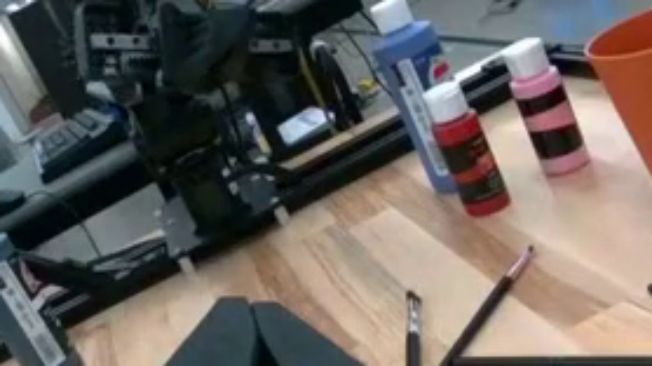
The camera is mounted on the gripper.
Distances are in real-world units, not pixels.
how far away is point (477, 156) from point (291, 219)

23.0 centimeters.

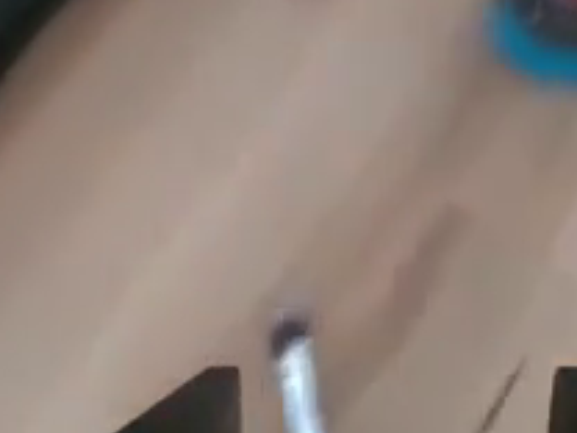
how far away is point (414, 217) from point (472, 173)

1.6 centimeters.

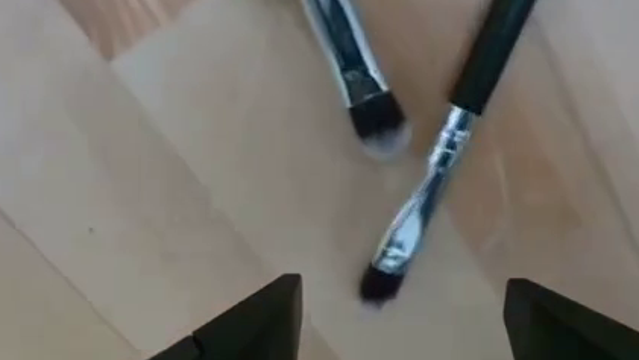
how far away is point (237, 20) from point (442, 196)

5.8 centimeters.

